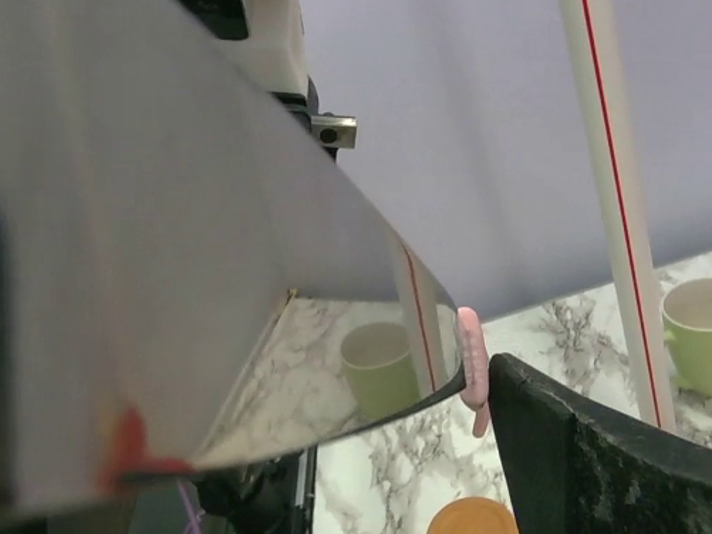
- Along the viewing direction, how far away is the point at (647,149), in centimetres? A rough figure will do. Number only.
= 71
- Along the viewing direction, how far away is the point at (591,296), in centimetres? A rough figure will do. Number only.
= 75
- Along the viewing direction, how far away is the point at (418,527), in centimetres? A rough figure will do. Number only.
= 56
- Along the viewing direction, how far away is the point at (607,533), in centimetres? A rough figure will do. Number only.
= 8
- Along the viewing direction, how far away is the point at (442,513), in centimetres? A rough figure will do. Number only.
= 56
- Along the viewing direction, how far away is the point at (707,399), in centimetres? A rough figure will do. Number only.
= 56
